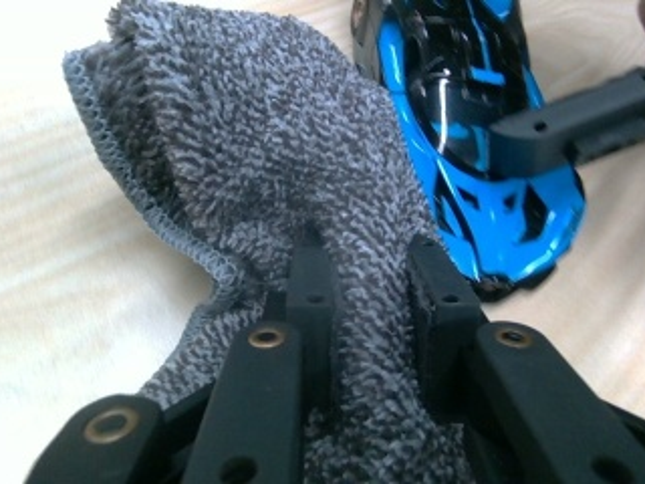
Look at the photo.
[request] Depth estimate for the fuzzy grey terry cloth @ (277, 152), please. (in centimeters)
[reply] About 8.2 cm.
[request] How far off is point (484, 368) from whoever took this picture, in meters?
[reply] It's roughly 0.061 m from the lens.
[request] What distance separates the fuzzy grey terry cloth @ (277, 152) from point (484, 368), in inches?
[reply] Just about 2.0 in.
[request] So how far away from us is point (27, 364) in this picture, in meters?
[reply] About 0.101 m from the camera.
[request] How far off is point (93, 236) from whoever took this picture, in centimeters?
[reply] Its depth is about 11.8 cm.
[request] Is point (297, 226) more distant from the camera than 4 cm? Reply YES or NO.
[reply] YES
